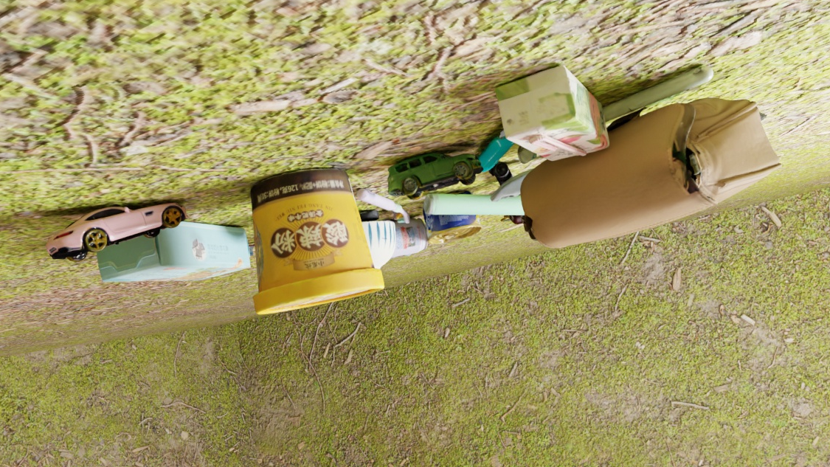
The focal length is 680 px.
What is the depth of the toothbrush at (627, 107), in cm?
58.7
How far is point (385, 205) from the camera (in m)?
0.80
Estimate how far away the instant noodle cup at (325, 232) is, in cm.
62.4
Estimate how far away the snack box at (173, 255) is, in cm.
73.7
